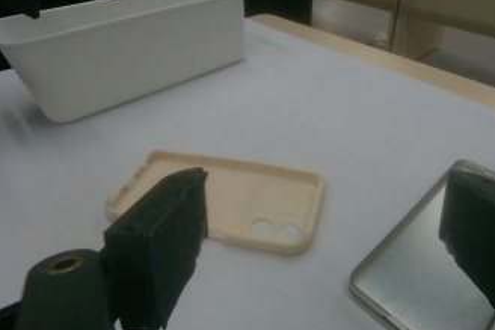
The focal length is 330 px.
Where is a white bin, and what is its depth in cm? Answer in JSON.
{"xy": [109, 48], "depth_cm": 34.9}
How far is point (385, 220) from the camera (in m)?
0.26
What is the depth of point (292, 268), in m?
0.23
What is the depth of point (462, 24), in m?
1.55
